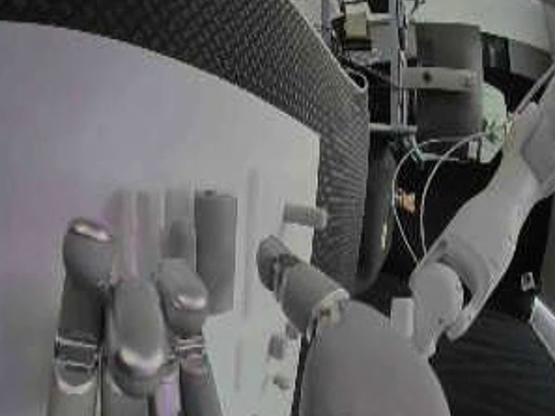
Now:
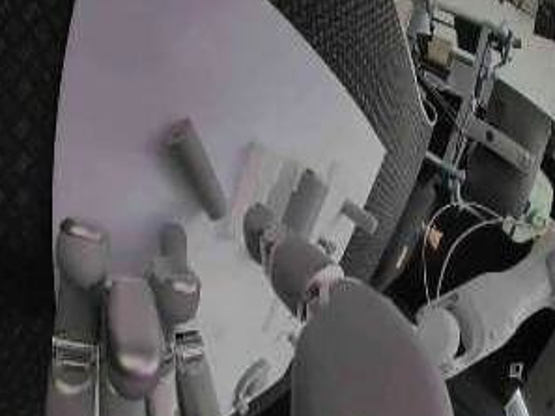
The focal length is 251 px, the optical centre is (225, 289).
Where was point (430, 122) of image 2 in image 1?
[362, 90]
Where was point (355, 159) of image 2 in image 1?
[283, 159]
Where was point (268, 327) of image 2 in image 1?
[241, 385]
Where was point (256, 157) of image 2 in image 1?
[140, 206]
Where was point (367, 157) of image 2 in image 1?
[298, 153]
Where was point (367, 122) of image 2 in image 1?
[282, 114]
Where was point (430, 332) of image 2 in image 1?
[429, 295]
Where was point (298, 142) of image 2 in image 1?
[192, 168]
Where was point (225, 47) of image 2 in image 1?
[56, 109]
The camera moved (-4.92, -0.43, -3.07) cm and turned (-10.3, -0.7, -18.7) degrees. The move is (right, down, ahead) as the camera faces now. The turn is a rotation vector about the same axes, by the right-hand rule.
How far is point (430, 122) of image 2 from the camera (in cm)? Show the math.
Match in image 1: (362, 90)
Lens distortion: too large to triangulate
Depth by eye ≈ 41.1 cm
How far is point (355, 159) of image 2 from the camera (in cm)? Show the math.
Match in image 1: (283, 159)
Lens distortion: too large to triangulate
Depth by eye ≈ 25.0 cm
